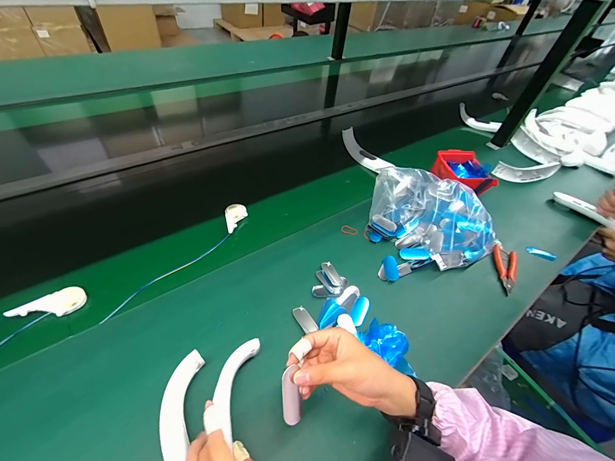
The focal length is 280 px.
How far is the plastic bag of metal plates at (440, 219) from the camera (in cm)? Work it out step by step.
Endpoints: (374, 182), (493, 246)
Physical size ≈ 28.8 cm
Size in pixels = √((493 - 374)² + (246 - 182)²) = 135 px
Depth = focal length × physical size / size in pixels = 280 × 28.8 / 135 = 59.7 cm
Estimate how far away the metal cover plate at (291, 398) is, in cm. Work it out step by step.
Endpoints: (290, 365), (292, 426)
Physical size ≈ 6.6 cm
Size in pixels = √((292 - 290)² + (426 - 365)²) = 61 px
Depth = focal length × physical size / size in pixels = 280 × 6.6 / 61 = 30.3 cm
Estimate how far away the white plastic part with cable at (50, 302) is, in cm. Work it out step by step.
Endpoints: (5, 317), (82, 288)
Physical size ≈ 13.1 cm
Size in pixels = √((82 - 5)² + (317 - 288)²) = 82 px
Depth = focal length × physical size / size in pixels = 280 × 13.1 / 82 = 44.7 cm
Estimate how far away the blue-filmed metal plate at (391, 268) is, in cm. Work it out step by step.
Endpoints: (387, 255), (394, 281)
Physical size ≈ 5.3 cm
Size in pixels = √((394 - 387)² + (281 - 255)²) = 27 px
Depth = focal length × physical size / size in pixels = 280 × 5.3 / 27 = 55.0 cm
